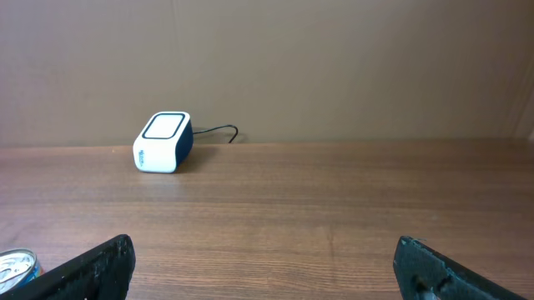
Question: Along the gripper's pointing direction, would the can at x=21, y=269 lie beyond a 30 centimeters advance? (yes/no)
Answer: no

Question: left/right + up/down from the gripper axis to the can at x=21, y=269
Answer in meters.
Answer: It's 0.262 meters left and 0.166 meters down in the gripper's frame.

